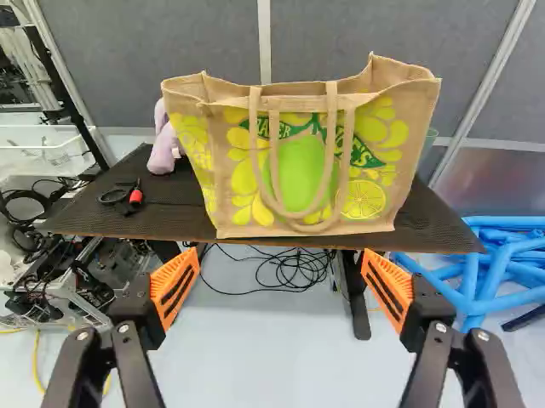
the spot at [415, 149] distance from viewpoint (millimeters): 357
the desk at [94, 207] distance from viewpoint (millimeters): 519
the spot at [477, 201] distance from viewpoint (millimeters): 1079
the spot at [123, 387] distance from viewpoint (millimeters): 80
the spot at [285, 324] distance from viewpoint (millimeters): 862
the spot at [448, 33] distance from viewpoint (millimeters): 672
